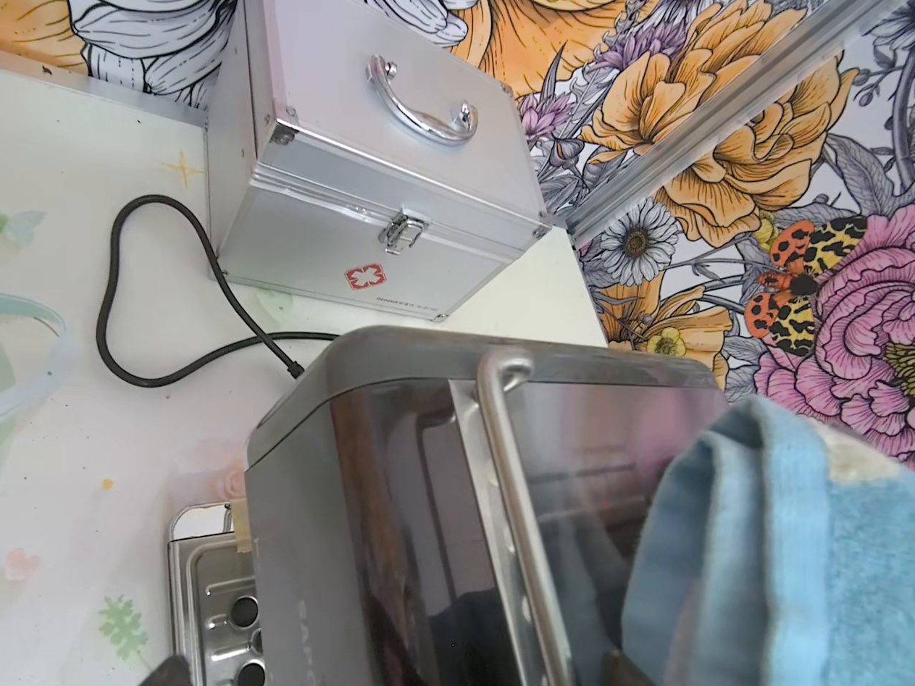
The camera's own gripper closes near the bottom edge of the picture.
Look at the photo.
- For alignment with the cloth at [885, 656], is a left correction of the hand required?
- No.
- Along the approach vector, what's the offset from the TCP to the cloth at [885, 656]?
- 0.007 m.
